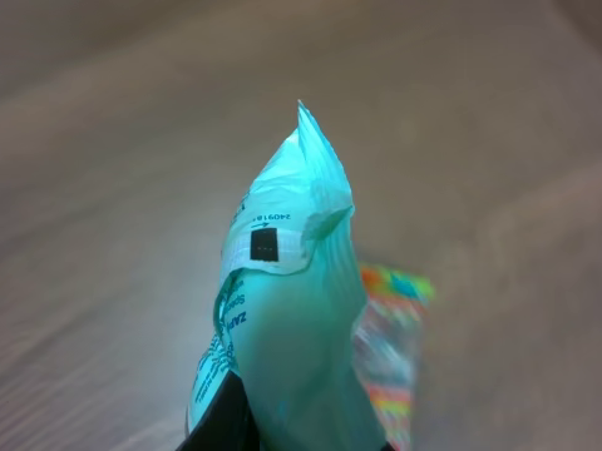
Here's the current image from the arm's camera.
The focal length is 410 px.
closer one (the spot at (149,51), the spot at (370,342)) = the spot at (370,342)
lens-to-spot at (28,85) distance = 44 centimetres
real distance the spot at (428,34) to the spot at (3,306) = 54 centimetres
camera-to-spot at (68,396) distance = 35 centimetres
